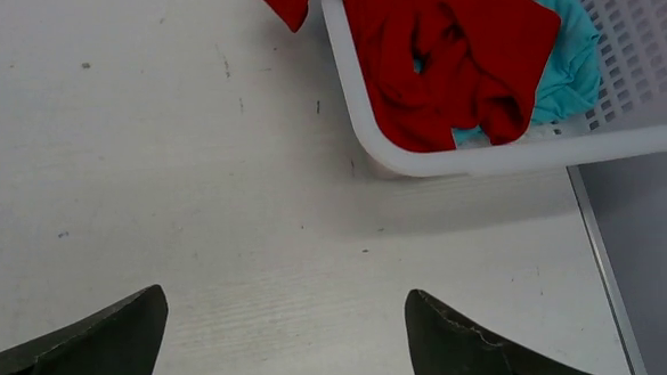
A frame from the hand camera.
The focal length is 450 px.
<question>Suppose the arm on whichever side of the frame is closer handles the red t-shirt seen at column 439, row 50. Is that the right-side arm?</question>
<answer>Yes.</answer>
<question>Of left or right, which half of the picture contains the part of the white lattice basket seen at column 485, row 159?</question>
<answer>Right.</answer>
